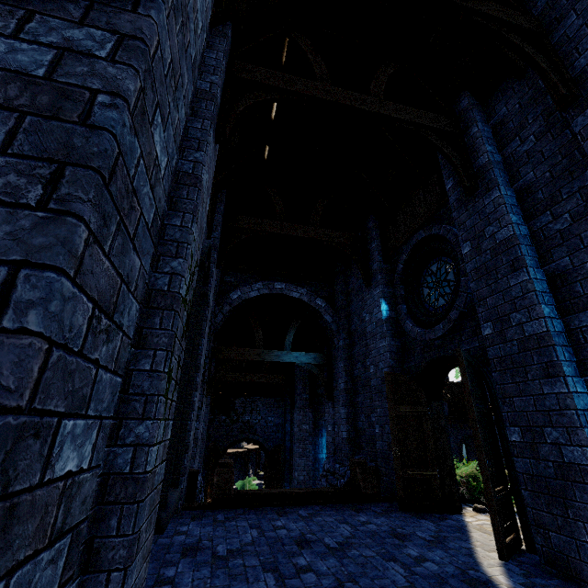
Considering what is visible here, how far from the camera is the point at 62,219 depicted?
0.88 metres

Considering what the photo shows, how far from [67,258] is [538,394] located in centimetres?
496

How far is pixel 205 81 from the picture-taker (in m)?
4.05

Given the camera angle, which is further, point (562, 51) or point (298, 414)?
point (298, 414)

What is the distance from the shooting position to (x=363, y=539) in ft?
14.0

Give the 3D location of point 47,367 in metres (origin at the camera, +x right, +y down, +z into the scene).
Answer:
(-0.68, 0.20, 0.81)

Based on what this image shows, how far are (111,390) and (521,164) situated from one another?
6.07m

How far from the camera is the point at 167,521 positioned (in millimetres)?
3504

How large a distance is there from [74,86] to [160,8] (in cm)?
70

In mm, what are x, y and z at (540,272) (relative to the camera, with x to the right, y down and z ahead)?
(3461, -303, 4125)

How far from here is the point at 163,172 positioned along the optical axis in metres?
1.77

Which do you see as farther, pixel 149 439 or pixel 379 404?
pixel 379 404

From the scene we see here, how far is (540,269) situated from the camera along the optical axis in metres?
4.15

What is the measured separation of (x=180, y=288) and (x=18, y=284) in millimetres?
2112

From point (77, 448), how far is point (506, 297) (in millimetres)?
5132

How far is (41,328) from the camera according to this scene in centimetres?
77

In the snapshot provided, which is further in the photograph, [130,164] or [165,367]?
[165,367]

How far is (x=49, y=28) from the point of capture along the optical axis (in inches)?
46.1

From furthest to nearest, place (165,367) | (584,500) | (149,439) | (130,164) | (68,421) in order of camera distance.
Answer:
(584,500) → (165,367) → (149,439) → (130,164) → (68,421)

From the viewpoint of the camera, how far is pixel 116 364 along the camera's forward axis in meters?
1.33

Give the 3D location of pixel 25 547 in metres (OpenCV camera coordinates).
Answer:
(-0.73, 0.69, 0.80)

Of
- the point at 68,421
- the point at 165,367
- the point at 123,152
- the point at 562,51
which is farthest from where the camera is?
the point at 562,51

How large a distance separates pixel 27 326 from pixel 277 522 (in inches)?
223
